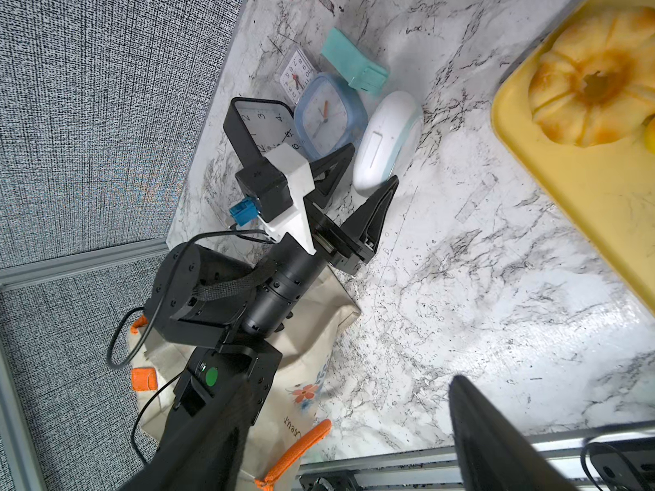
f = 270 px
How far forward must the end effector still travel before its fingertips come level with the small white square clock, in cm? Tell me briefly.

Approximately 38.9 centimeters.

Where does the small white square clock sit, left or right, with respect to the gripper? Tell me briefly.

Left!

